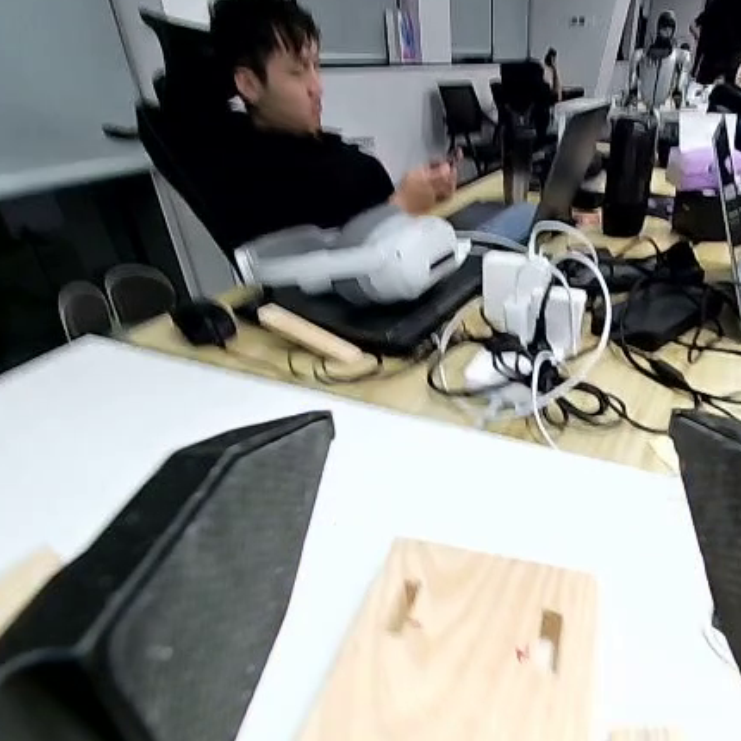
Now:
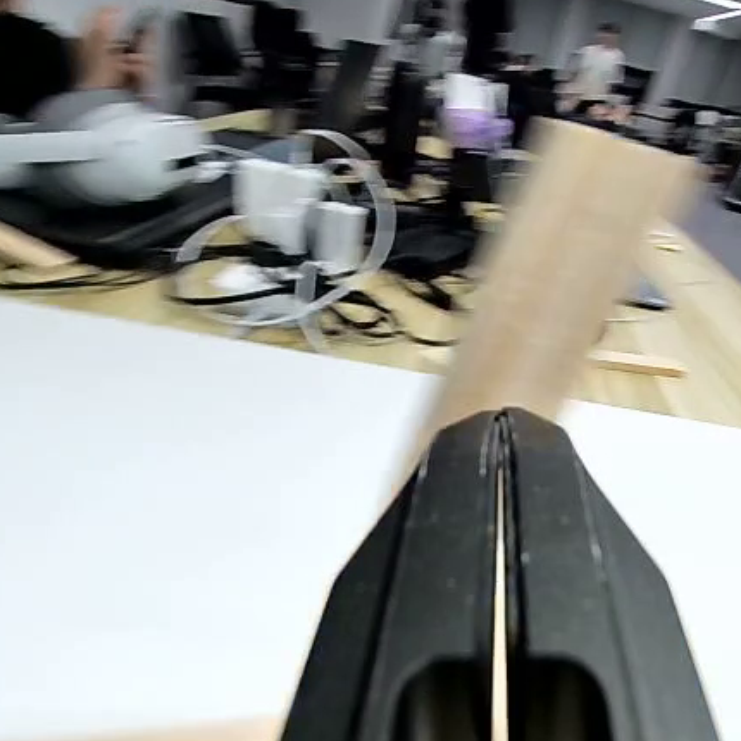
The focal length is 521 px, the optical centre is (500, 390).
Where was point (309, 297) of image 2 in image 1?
[542, 388]
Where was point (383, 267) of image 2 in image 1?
[607, 344]
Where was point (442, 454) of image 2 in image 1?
on the gripper
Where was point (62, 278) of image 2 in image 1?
[358, 373]
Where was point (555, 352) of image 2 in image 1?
out of view
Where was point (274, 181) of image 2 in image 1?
[512, 274]
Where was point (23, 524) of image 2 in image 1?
[326, 615]
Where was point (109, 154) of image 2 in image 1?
[388, 264]
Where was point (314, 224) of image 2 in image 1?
[545, 313]
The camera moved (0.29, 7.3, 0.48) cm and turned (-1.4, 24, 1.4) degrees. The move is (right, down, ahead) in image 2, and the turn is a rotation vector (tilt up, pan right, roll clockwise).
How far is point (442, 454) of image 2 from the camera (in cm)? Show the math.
In image 1: it moves with the camera, so can't triangulate
Depth ≈ 7.8 cm
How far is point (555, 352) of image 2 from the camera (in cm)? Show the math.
In image 1: out of view, so can't triangulate
Depth ≈ 13.8 cm
